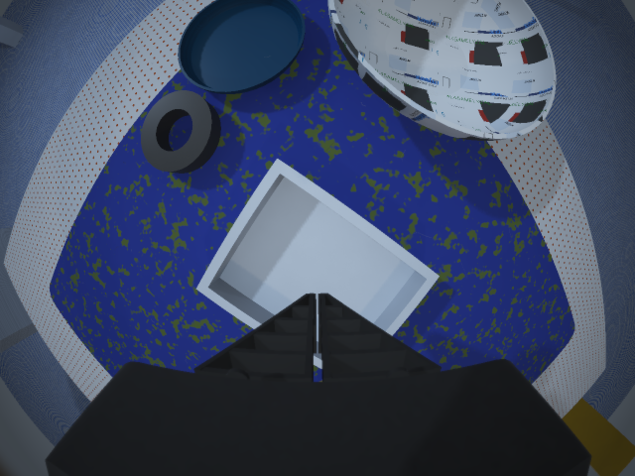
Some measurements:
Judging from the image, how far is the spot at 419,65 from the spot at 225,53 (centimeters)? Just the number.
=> 15.1
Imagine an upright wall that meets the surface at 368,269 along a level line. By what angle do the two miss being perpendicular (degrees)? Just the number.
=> 0
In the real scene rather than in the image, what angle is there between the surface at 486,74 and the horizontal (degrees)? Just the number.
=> 34
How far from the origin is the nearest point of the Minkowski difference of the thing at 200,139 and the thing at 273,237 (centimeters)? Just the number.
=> 5.0
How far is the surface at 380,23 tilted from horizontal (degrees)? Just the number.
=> 31
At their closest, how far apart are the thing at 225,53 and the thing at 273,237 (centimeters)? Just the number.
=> 5.7
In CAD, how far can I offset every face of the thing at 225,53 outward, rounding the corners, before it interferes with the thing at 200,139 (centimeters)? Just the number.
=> 0.5
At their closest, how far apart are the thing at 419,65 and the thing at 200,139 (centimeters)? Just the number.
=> 9.5
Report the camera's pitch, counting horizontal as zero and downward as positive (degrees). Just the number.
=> 81
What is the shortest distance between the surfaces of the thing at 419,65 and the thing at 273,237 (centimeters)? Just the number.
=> 6.4
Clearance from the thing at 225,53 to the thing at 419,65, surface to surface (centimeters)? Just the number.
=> 2.8
